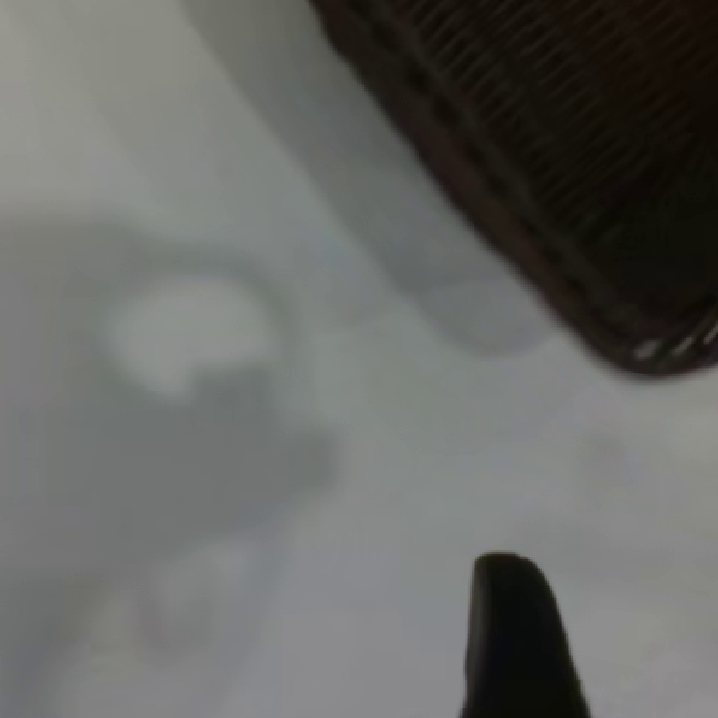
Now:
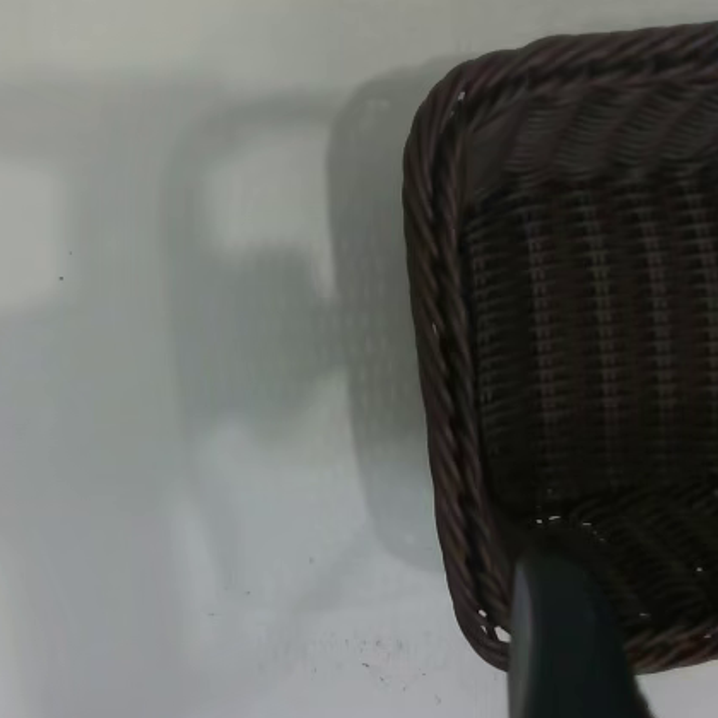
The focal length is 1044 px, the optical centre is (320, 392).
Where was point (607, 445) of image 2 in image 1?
[693, 177]
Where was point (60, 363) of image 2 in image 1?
out of view
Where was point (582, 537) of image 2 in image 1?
[653, 234]
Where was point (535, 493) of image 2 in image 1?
[607, 194]
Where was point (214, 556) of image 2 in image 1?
[248, 115]
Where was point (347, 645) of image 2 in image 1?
[349, 286]
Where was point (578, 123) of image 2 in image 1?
out of view
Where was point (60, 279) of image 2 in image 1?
out of view
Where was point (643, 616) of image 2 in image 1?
out of view
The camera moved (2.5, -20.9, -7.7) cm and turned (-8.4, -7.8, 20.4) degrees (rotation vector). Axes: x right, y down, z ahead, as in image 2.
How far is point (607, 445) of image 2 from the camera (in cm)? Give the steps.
Match in image 1: (693, 177)
Lens distortion: small
Without the rotation = (693, 177) rotated by (8.4, 7.8, -20.4) degrees = (744, -162)
Parallax in y = -162 - 445 = -607 px
Pixels from centre = -162 - 392 = -554 px
Depth = (focal length × move down - pixels from centre × move ahead) / parallax = (1044 × (-20.9) - (-554) × (-7.7)) / (-607) = (-21819.6 - 4265.8) / (-607) = -26085.4 / (-607) = 43.0 cm
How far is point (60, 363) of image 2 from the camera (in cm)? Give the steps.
Match in image 1: out of view, so can't triangulate
Estimated depth ≈ 40.8 cm
